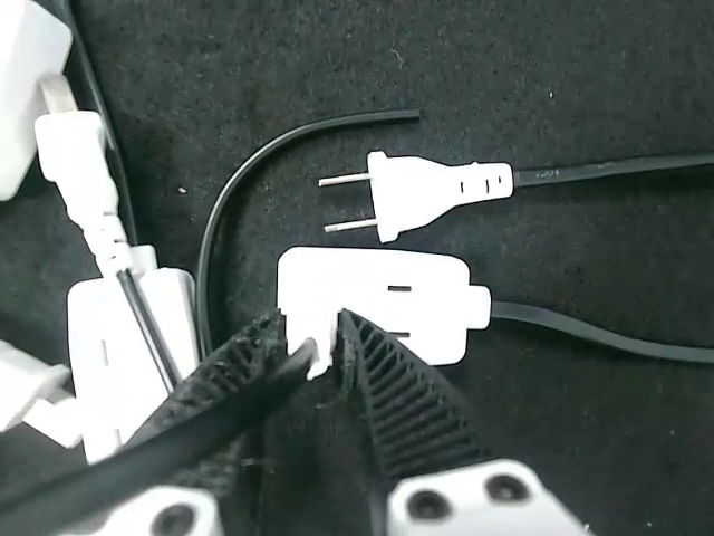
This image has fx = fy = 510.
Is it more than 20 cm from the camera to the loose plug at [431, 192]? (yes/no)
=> no
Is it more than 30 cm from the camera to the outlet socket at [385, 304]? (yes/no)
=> no
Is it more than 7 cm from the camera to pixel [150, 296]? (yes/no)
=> yes
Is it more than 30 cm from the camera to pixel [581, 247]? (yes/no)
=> no
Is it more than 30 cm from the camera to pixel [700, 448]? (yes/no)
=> no
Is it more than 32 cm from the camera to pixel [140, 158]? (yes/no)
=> no
